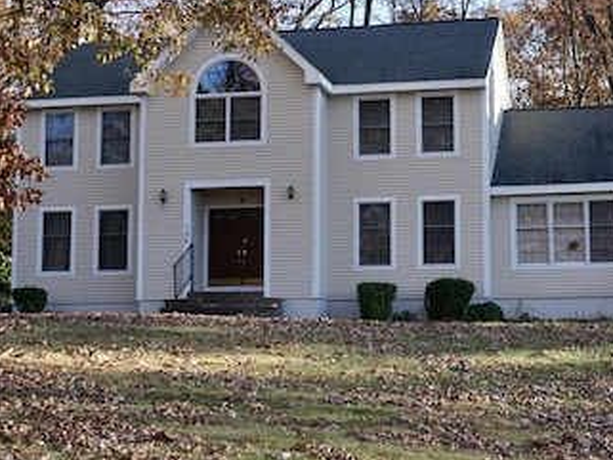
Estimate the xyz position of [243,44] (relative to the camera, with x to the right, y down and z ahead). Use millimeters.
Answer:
(-996, -2980, 15186)

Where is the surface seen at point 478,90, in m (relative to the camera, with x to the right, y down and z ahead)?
(3.92, -3.19, 20.98)

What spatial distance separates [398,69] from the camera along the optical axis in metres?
21.7

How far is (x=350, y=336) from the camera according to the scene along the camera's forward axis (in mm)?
14316

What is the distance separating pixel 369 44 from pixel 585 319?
8.62 meters

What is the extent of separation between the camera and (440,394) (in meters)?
10.4

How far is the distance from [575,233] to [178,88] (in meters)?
9.81

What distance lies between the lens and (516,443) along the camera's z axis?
851cm

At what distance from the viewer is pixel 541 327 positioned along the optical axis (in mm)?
16524

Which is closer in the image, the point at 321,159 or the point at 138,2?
the point at 138,2

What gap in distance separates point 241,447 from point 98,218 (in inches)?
637

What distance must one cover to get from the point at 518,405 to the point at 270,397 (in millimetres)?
2714

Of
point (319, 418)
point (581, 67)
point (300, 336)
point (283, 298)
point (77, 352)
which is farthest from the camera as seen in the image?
point (581, 67)

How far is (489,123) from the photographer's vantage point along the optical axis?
2156 cm

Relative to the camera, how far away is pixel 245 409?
9.10 m

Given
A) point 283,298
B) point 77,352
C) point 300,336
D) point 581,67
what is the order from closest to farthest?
point 77,352
point 300,336
point 283,298
point 581,67

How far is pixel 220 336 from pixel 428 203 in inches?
340

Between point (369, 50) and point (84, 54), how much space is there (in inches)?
302

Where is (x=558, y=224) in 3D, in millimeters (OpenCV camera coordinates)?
(5819, -132, 21051)

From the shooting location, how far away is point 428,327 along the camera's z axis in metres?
16.3

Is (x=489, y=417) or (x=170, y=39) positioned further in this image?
(x=170, y=39)

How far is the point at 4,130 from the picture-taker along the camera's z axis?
14.5 metres

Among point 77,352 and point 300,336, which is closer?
point 77,352
